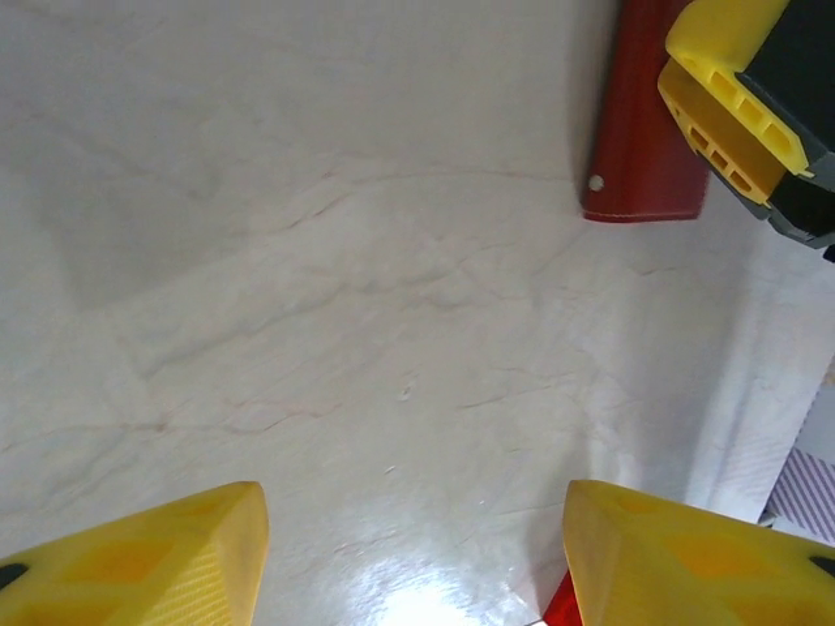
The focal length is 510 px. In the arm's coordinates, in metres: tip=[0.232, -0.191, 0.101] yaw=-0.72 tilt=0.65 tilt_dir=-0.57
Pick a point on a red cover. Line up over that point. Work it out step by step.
Red cover: pixel (654, 179)
Spot straight below the gripper: (245, 353)
Error right in the image ≈ 0.171 m
Error up in the image ≈ 0.043 m
Image right, in the arm's axes = (cos(yaw), sin(yaw)) = (cos(-0.72), sin(-0.72)) = (0.752, -0.659)
Image up, in the arm's axes = (-sin(yaw), cos(yaw)) = (0.659, 0.752)
Move = error right · image right + error up · image up = 0.171 · (0.752, -0.659) + 0.043 · (0.659, 0.752) = (0.157, -0.080) m
Target = tip + move = (0.232, -0.191) + (0.157, -0.080) = (0.389, -0.271) m
Length of the move = √(0.157² + (-0.080)²) = 0.176 m
Lined up before moving (within 0.02 m)? 0.176 ≥ 0.02, so no
